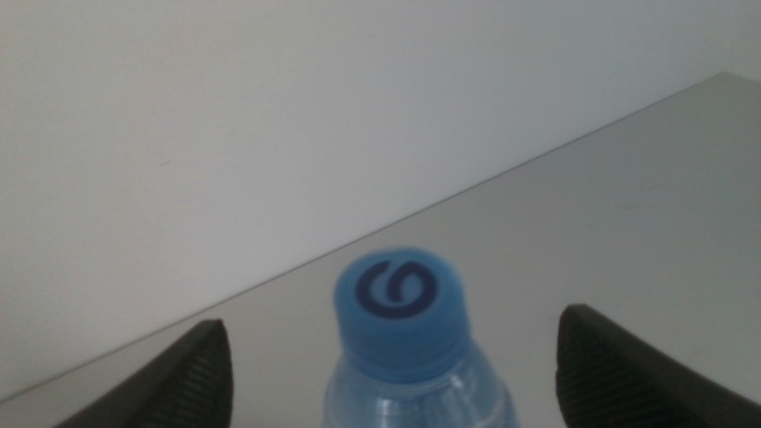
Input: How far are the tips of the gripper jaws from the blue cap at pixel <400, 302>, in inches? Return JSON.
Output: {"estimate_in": 9.4}
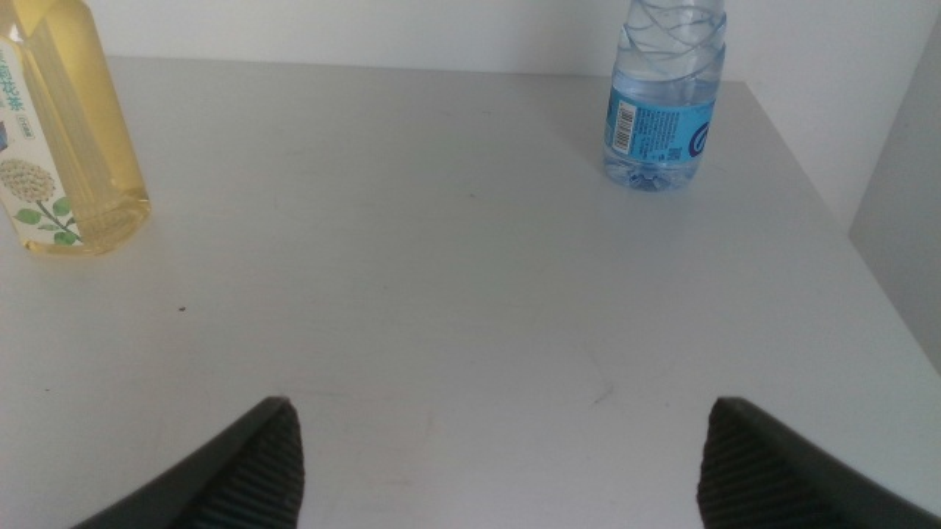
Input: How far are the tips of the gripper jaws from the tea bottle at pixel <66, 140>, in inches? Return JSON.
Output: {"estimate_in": 12.8}
